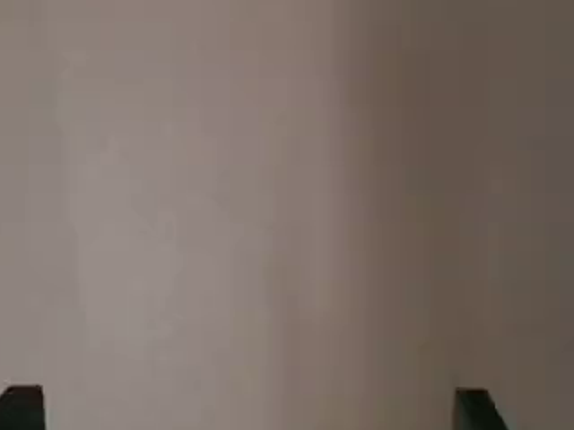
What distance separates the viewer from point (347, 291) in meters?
0.64

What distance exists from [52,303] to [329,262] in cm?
25.1

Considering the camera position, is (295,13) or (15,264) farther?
(15,264)

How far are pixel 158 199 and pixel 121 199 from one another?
33 mm

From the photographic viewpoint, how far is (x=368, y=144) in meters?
0.61

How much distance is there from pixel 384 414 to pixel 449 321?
0.11 metres

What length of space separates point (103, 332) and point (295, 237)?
19.5cm

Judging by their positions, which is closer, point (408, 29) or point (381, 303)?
point (408, 29)

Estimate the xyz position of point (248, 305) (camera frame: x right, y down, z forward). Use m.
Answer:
(-0.035, 0.081, 0.636)

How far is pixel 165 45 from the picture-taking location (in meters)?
0.59

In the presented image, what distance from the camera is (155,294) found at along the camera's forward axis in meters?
0.63

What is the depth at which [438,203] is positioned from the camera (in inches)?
24.45

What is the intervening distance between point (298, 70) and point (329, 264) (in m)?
0.17

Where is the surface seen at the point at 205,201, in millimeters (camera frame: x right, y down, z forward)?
(-72, -12, 616)

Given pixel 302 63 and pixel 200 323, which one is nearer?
pixel 302 63

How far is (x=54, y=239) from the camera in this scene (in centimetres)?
61.9

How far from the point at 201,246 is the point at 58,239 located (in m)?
0.13

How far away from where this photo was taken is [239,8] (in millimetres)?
582

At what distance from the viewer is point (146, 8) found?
0.58 metres

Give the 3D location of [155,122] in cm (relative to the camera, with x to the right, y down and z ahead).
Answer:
(-11.4, -8.0, 60.0)

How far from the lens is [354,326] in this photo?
643 millimetres
